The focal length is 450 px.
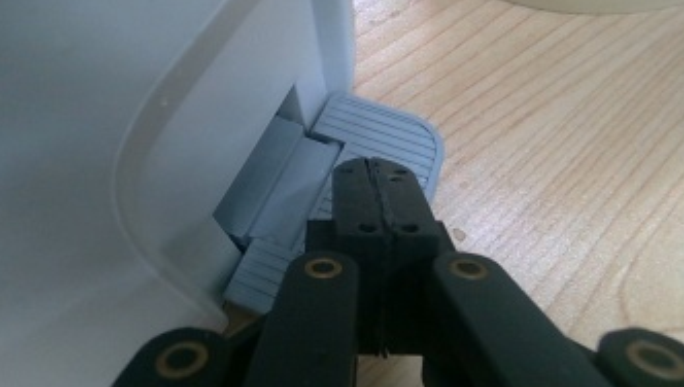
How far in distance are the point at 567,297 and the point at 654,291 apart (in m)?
0.020

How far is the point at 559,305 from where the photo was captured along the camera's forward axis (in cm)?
11.3

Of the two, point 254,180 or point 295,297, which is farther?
point 254,180

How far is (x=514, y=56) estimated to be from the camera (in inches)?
6.00

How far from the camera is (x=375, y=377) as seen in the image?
10.5cm

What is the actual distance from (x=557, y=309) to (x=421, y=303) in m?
0.052

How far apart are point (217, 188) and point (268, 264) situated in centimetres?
1.9

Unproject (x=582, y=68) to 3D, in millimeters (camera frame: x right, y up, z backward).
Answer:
(78, 41, -147)

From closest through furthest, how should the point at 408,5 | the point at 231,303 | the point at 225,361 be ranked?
the point at 225,361 < the point at 231,303 < the point at 408,5

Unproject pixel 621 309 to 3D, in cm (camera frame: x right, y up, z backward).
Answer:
(6.7, -2.8, -11.1)

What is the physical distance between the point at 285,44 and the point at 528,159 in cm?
8.0

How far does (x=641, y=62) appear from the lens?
145 mm

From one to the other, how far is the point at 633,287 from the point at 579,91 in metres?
0.063

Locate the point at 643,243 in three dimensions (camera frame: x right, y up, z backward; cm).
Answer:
(7.7, -1.3, -11.8)

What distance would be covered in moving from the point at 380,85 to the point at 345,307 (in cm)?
10.5

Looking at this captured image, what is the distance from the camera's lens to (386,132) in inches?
5.04

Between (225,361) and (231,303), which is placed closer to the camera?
(225,361)

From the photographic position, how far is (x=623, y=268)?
115mm

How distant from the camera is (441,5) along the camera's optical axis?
0.168 metres

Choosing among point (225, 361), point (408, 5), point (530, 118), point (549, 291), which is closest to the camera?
point (225, 361)

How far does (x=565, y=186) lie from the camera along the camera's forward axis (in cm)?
12.8

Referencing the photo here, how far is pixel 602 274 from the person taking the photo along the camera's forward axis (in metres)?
0.115
